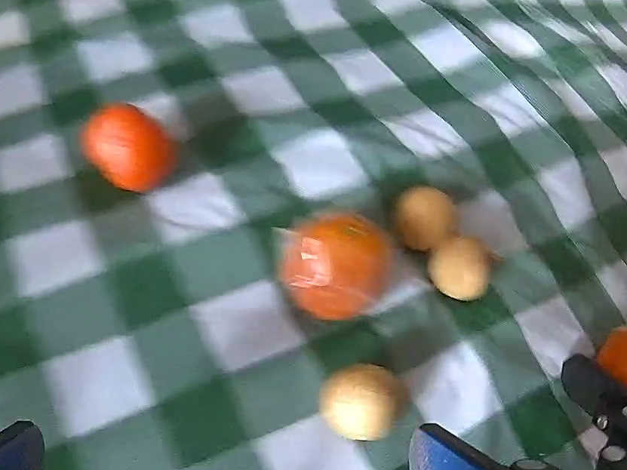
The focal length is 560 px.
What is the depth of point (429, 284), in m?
0.214
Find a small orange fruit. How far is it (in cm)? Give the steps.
Location: (130, 148)
Edge pixels: (101, 174), (155, 119)
Span in the image = sqrt((155 - 101)^2 + (174 - 119)^2) = 77 px
True span: about 3.1 cm
Depth = focal length * true span / span in the image = 560 * 3.1 / 77 = 22.5 cm
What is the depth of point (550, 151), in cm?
24.7
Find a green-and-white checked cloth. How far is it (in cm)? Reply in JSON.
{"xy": [112, 333], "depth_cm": 20.3}
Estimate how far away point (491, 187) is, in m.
0.237
